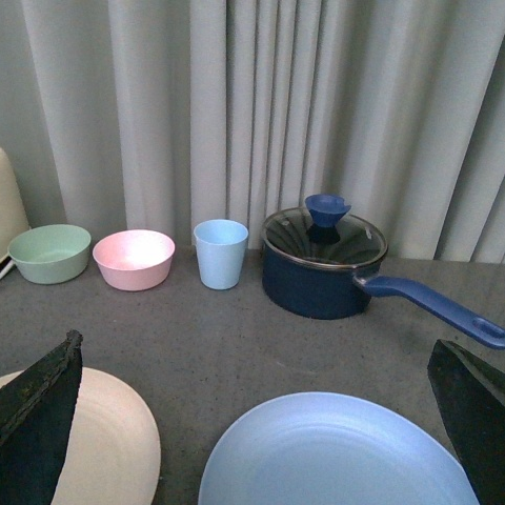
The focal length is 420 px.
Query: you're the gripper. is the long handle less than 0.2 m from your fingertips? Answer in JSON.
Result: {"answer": false}
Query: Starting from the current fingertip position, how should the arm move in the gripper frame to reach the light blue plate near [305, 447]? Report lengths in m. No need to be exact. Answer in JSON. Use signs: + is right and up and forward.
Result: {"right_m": 0.07, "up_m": -0.27, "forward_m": 0.16}
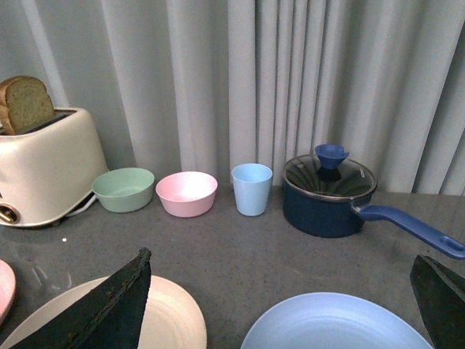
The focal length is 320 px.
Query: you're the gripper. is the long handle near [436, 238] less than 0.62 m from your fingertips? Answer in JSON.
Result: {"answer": true}
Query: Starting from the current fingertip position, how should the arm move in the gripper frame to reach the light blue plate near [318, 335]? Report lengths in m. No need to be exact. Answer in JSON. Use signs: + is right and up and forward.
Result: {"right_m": 0.07, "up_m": -0.27, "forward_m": 0.17}
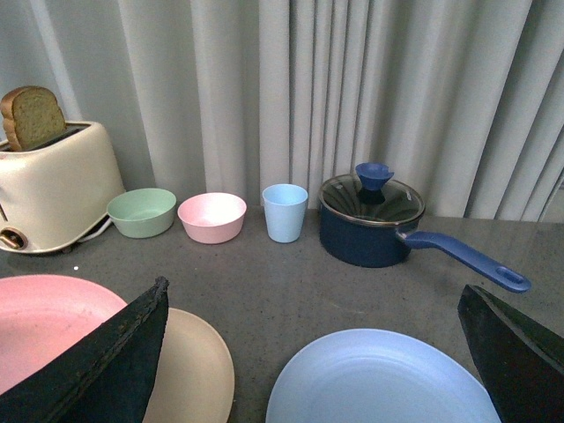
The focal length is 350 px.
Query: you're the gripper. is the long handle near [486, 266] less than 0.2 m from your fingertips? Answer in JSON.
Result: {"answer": false}
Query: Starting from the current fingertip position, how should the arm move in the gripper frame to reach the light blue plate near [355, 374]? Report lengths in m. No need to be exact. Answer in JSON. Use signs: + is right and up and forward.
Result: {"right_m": 0.07, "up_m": -0.27, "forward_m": 0.16}
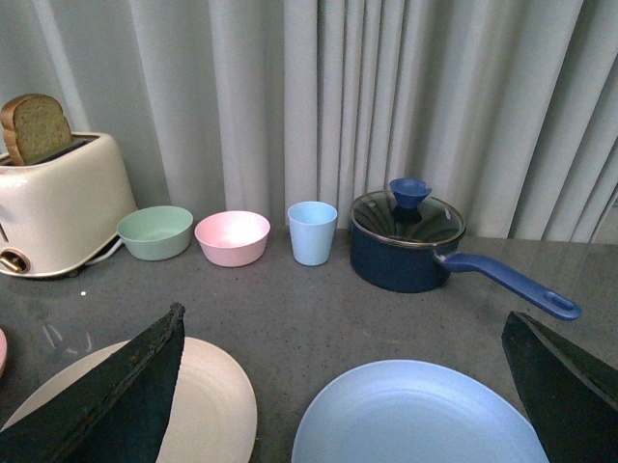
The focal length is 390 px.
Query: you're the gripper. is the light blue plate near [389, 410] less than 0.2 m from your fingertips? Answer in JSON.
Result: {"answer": false}
